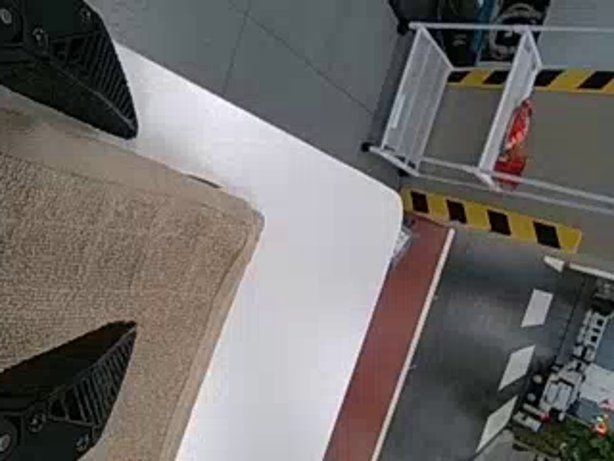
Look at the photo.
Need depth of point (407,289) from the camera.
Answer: about 2.56 metres
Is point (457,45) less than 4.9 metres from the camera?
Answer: yep
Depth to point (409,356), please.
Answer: about 2.84 metres
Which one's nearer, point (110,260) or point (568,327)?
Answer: point (110,260)
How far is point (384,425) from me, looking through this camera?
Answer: about 2.86 metres
